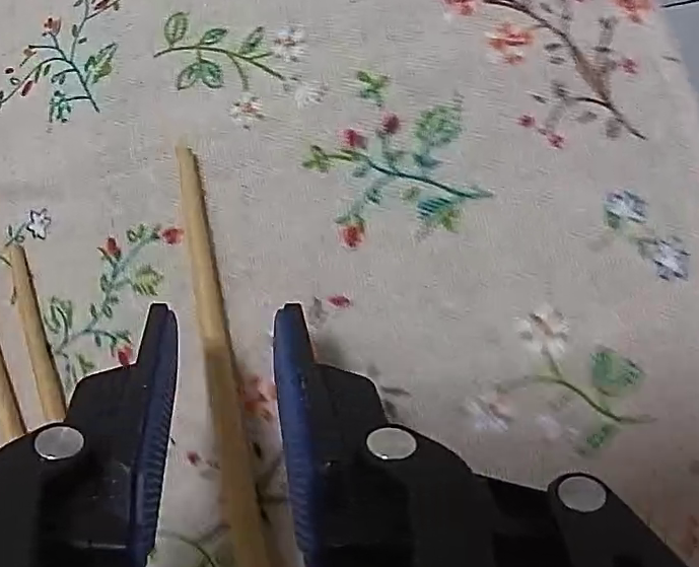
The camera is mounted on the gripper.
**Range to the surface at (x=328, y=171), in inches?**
Estimated at 5.8 inches.

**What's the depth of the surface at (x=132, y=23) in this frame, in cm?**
16.4 centimetres from the camera.

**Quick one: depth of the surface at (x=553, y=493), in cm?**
It's roughly 7.9 centimetres from the lens.

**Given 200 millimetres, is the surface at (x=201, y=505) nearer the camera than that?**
yep

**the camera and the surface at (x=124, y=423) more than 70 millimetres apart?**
yep

